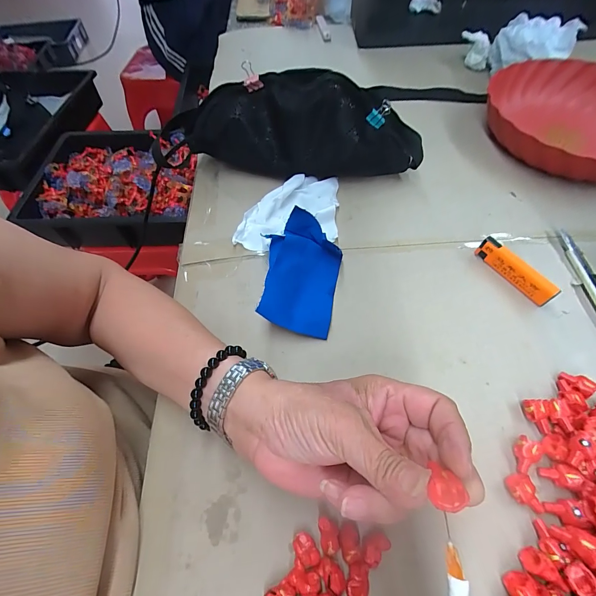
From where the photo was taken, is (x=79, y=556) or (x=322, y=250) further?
(x=322, y=250)

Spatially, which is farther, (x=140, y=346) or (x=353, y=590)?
(x=140, y=346)

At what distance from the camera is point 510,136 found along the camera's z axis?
403 mm

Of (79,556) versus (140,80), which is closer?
(79,556)

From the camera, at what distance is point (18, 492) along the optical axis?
17.3 centimetres

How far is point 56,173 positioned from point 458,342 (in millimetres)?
841

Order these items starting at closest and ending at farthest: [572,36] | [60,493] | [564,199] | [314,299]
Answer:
1. [60,493]
2. [314,299]
3. [564,199]
4. [572,36]

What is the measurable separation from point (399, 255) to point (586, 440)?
21.2 centimetres

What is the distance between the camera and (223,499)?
0.243 meters

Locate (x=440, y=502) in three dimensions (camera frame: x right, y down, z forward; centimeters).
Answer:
(6.5, 9.3, 14.9)

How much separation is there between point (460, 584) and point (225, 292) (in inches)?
10.75

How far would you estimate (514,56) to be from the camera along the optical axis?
0.495m

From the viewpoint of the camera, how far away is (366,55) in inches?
24.89

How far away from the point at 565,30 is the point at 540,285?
475 millimetres

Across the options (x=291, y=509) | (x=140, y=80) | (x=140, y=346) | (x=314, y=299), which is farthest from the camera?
(x=140, y=80)

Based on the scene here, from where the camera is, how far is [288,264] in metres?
0.306

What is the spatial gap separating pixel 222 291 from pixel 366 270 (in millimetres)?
150

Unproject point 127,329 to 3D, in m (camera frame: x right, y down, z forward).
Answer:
(-0.137, 0.026, 0.264)

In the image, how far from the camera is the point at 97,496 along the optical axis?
0.661ft

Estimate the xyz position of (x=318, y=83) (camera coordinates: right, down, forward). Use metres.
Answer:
(0.022, -0.234, 0.356)

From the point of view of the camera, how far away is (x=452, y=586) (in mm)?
132

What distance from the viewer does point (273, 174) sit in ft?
1.371

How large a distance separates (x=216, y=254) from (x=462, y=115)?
0.431m
